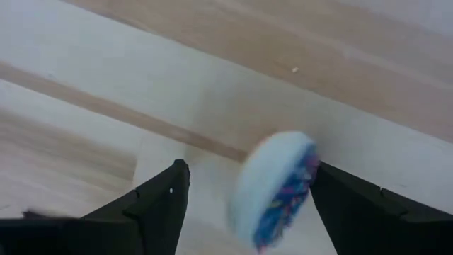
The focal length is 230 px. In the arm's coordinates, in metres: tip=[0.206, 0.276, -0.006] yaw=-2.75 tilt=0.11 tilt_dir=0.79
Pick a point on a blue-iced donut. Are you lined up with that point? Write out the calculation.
Blue-iced donut: at (275, 188)
Where the gripper would land: (249, 168)
Offset right in the image ≈ 0.011 m
Offset up in the image ≈ 0.001 m
Image right, in the arm's axes = (cos(yaw), sin(yaw)) = (cos(-2.75), sin(-2.75)) = (-0.924, -0.382)
Image up, in the arm's axes = (-sin(yaw), cos(yaw)) = (0.382, -0.924)
Move = offset right × image right + offset up × image up = 0.011 × (-0.924, -0.382) + 0.001 × (0.382, -0.924) = (-0.010, -0.005) m
New position = tip + move = (0.206, 0.276) + (-0.010, -0.005) = (0.196, 0.271) m
Distance to move = √((-0.010)² + (-0.005)²) = 0.011 m
Lined up (within 0.02 m)? 0.011 < 0.02, so yes
